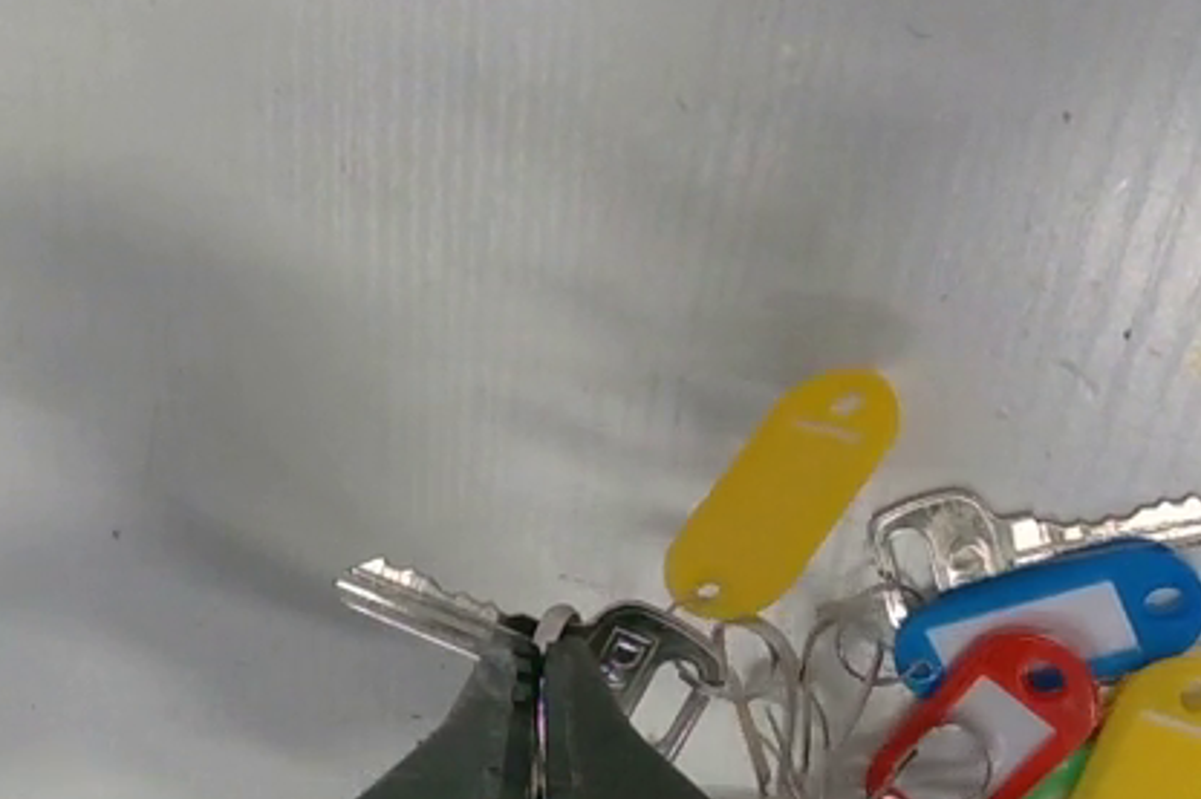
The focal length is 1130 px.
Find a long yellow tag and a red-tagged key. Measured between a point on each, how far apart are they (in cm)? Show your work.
Long yellow tag: pixel (743, 546), depth ≈ 17.6 cm
Red-tagged key: pixel (1020, 699), depth ≈ 18.5 cm
Difference in the image plane ≈ 5.4 cm
Depth difference = 18.5 - 17.6 = 0.9 cm
Distance = √(difference in the image plane² + depth difference²) = √(5.4² + 0.9²) = 5.5 cm
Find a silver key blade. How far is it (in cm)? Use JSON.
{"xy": [405, 598], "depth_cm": 15.1}
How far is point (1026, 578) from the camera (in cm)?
18.0
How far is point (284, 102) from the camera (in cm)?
19.6
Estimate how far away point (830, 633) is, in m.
0.20
